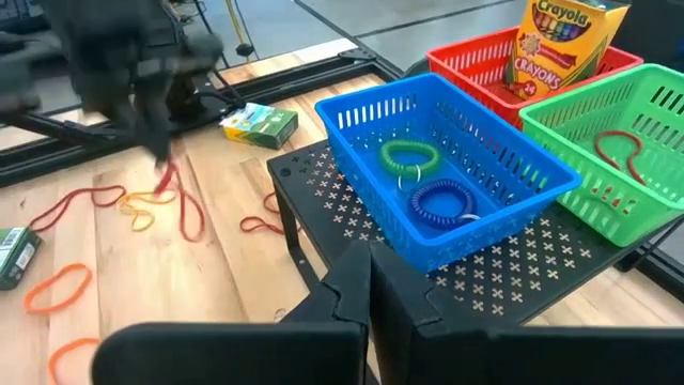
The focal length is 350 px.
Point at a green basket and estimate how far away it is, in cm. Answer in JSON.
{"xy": [633, 102], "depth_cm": 30.2}
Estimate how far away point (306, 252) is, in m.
0.40
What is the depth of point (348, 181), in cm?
28.3
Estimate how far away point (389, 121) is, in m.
0.30
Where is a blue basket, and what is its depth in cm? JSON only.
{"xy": [417, 108], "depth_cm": 30.3}
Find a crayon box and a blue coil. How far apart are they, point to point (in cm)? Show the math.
Crayon box: pixel (569, 27), depth ≈ 29.2 cm
Blue coil: pixel (447, 186), depth ≈ 26.5 cm
Gap across the image ≈ 17.7 cm
Depth gap = 29.2 - 26.5 = 2.7 cm
Distance = sqrt(gap across the image^2 + depth gap^2) = sqrt(17.7^2 + 2.7^2) = 17.9 cm
